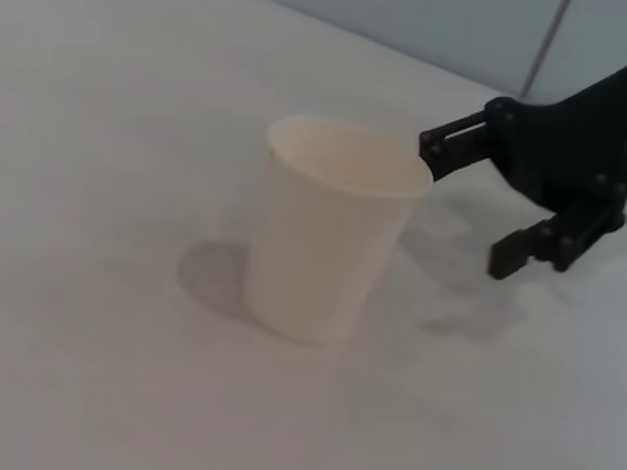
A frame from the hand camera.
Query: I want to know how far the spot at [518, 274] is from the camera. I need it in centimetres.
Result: The depth is 53.8 centimetres.
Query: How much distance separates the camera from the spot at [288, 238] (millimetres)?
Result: Approximately 382 millimetres.
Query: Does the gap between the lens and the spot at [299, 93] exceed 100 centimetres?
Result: no
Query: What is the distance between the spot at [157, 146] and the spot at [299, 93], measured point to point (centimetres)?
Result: Roughly 17.9 centimetres in a straight line.
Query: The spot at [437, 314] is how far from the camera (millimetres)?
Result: 471 millimetres.
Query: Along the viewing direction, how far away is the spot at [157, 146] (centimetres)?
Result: It's roughly 53.4 centimetres from the lens.
